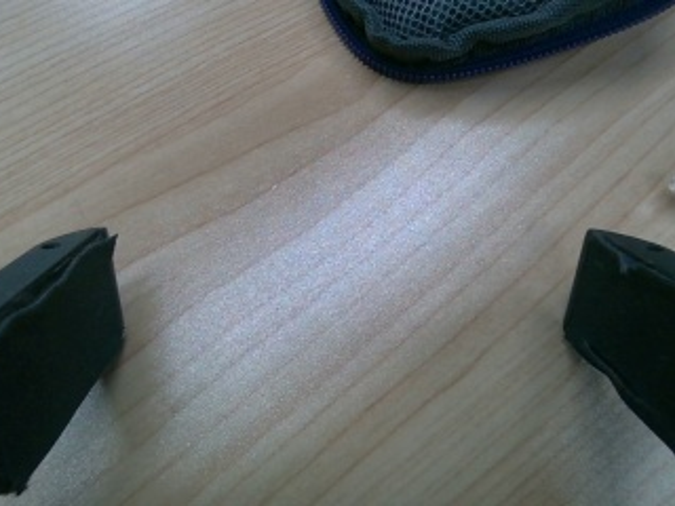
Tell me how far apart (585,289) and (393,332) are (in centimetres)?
3.7

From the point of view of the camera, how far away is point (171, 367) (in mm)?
92

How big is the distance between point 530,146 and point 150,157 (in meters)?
0.095

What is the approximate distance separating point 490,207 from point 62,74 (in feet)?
0.380

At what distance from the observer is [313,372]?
0.305 feet

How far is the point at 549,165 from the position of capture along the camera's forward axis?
0.379 ft

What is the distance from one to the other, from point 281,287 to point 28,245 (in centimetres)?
5.8

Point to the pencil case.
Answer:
[488,32]

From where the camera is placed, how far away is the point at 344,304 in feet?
0.324

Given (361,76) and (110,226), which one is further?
(361,76)

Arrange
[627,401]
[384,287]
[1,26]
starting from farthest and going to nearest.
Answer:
[1,26] > [384,287] > [627,401]

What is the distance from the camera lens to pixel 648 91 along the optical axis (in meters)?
0.127

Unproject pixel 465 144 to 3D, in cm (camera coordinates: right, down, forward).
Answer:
(3.2, -2.7, 11.7)

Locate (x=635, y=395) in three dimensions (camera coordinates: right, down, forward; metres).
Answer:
(0.047, 0.023, 0.075)

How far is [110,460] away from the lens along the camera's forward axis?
0.277 ft

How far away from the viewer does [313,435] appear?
0.290ft

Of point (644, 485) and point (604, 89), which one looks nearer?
point (644, 485)

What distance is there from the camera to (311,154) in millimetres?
113
